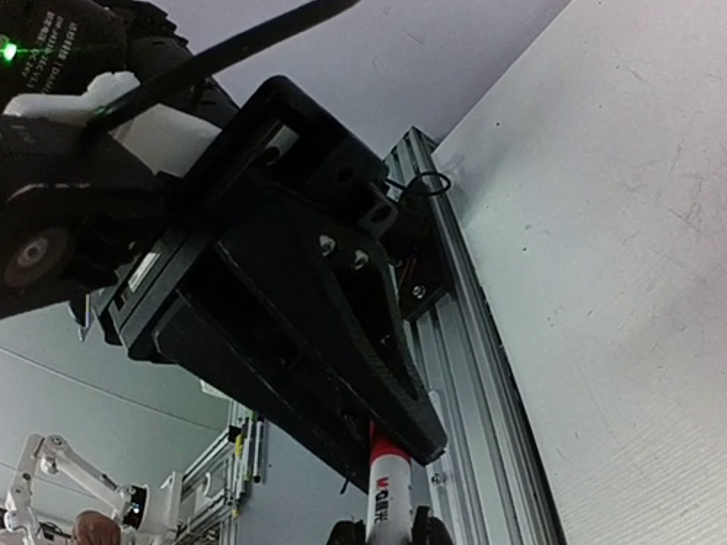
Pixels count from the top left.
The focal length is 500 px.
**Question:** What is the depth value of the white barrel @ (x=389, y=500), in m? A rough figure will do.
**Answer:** Approx. 0.10 metres.

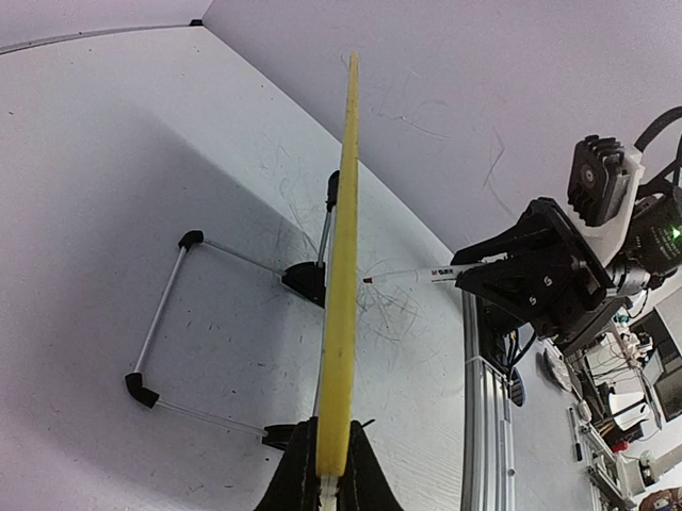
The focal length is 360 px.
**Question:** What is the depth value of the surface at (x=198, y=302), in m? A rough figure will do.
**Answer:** Approx. 0.27 metres.

